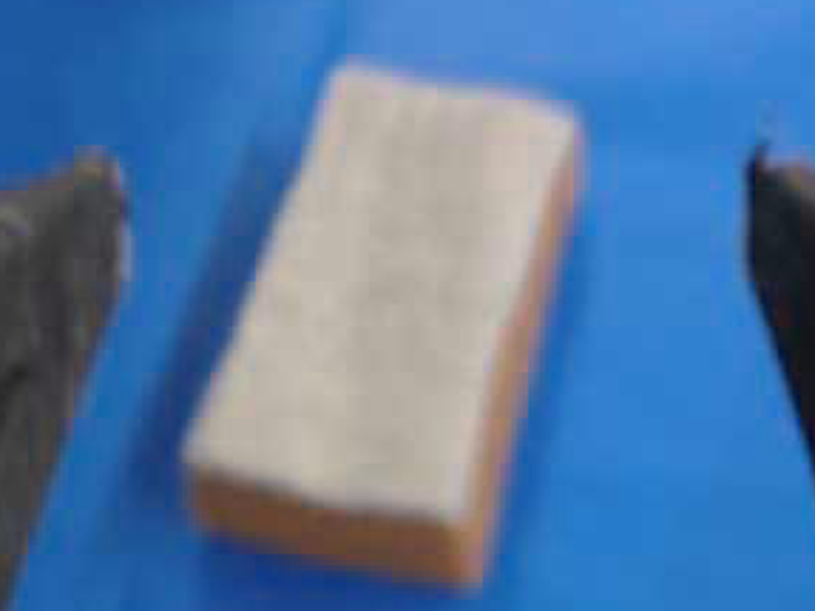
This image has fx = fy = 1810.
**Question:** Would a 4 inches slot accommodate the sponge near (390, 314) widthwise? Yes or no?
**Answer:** Yes

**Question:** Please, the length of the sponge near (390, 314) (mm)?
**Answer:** 100 millimetres

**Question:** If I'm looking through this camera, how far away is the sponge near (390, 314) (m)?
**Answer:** 0.339 metres

